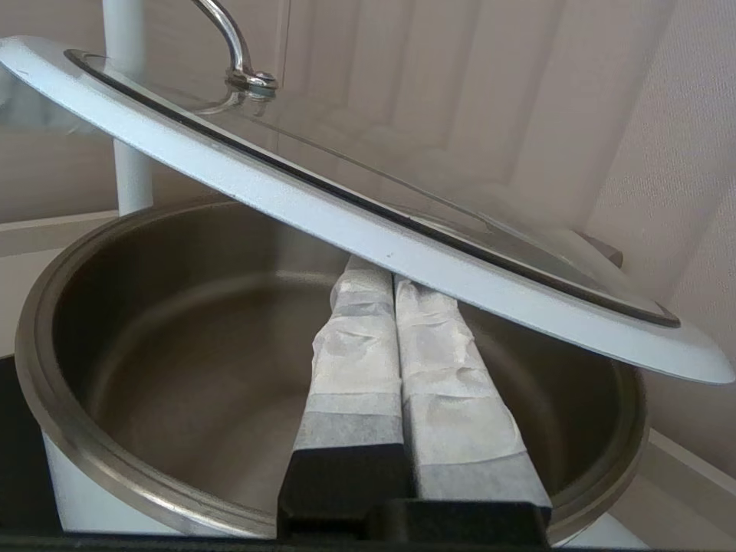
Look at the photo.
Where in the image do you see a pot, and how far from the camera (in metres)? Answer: <163, 344>, 0.35 m
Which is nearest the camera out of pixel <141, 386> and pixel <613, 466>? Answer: pixel <613, 466>
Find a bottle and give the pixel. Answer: can't see any bottle
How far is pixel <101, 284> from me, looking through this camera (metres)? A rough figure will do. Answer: 0.30 m
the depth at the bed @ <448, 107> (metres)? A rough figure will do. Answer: not found
